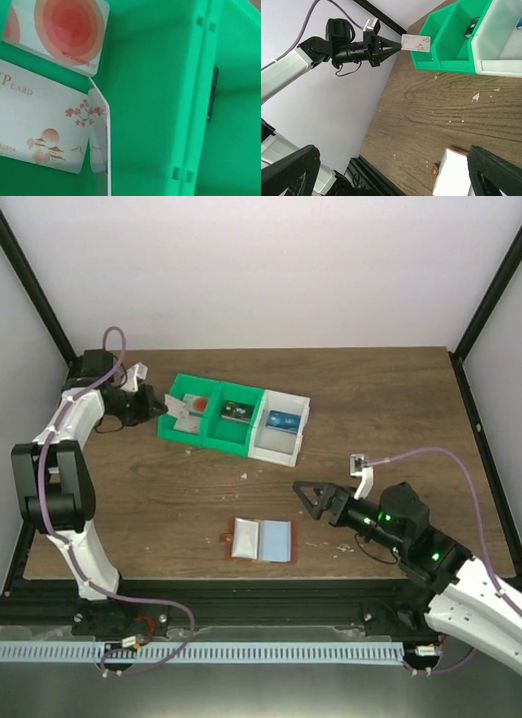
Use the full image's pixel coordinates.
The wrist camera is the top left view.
Between the point at x=240, y=100 and the VIP card seen at x=31, y=124, the object deeper in the scene is the point at x=240, y=100.
The red-circle card seen at x=57, y=15 is at a depth of 0.223 metres.
The point at x=186, y=0 is at a depth of 0.211 metres.
Measured point to point, the red-circle card seen at x=57, y=15 and the VIP card seen at x=31, y=124 are 0.072 metres apart.
Between the point at x=77, y=46 and the point at x=181, y=160, the object deeper in the scene is the point at x=77, y=46.
